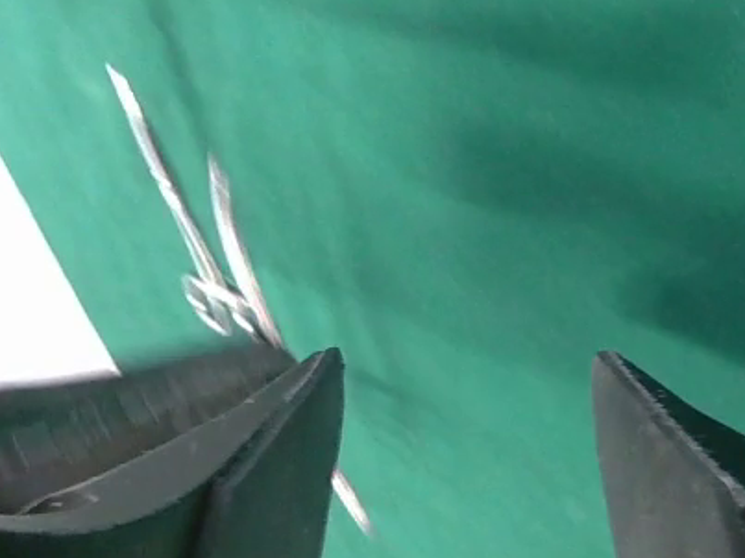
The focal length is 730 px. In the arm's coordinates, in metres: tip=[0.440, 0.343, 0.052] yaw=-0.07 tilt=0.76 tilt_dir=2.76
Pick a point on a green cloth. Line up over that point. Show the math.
Green cloth: at (686, 98)
Spot straight below the gripper: (563, 293)
Gap right in the picture ~ 0.022 m
Gap up in the picture ~ 0.056 m
Picture right, in the arm's axes = (cos(yaw), sin(yaw)) = (cos(-0.07), sin(-0.07)) = (0.998, -0.070)
Picture up, in the arm's axes = (-sin(yaw), cos(yaw)) = (0.070, 0.998)
Move = gap right * picture right + gap up * picture up = 0.022 * (0.998, -0.070) + 0.056 * (0.070, 0.998) = (0.026, 0.054) m
Goal = tip + move = (0.440, 0.343) + (0.026, 0.054) = (0.466, 0.397) m
Distance to move = sqrt(0.026**2 + 0.054**2) = 0.060 m
Lined up before the move (within 0.02 m)? 0.060 >= 0.02, so no
